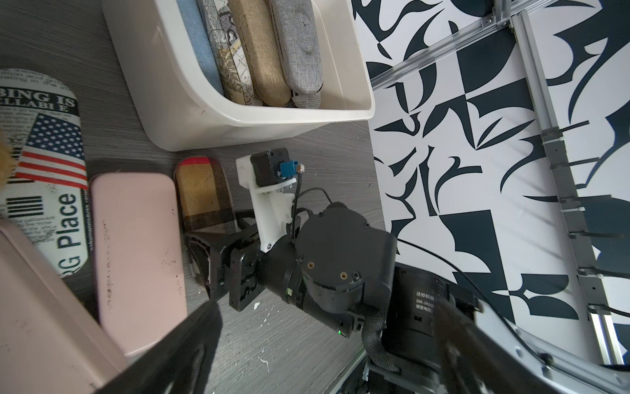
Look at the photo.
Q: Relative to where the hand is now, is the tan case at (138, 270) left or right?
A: left
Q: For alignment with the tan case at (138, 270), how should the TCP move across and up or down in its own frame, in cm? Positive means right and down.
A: -17.6, 7.2
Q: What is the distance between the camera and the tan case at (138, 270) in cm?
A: 21.2
